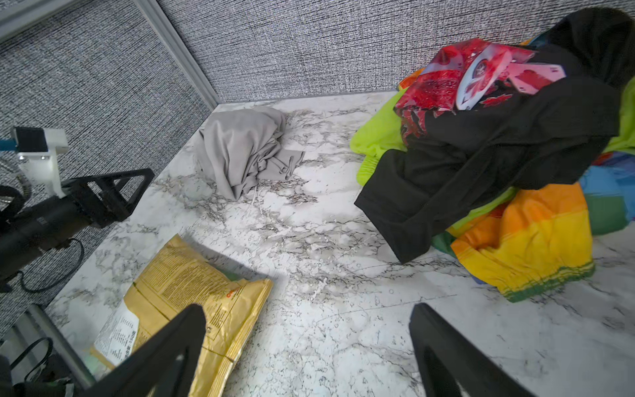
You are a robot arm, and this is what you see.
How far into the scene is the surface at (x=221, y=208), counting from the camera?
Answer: About 50.0 cm
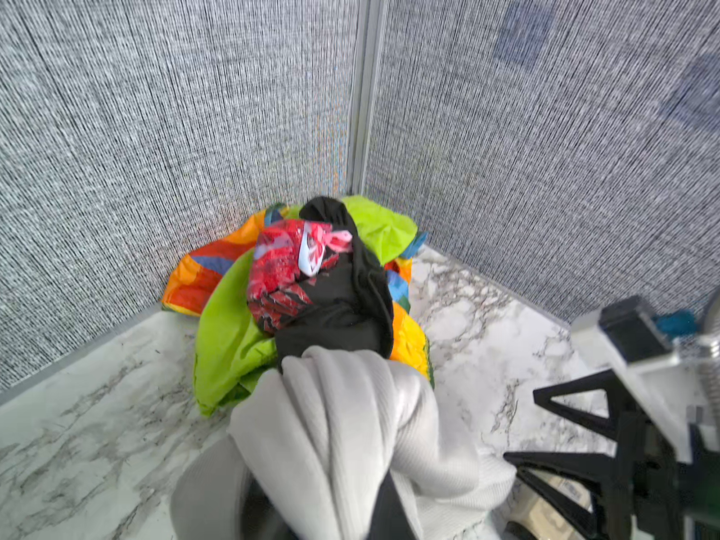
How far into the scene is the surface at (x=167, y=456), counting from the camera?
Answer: About 34.3 cm
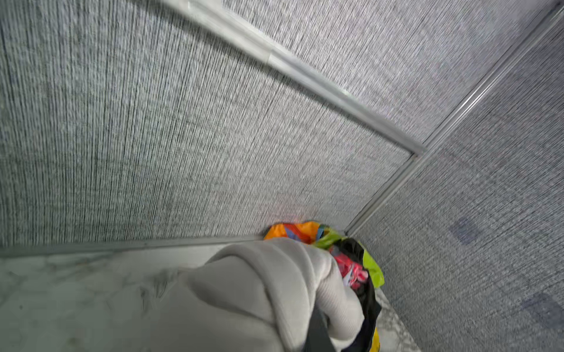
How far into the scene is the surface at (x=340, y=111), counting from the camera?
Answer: About 50.7 cm
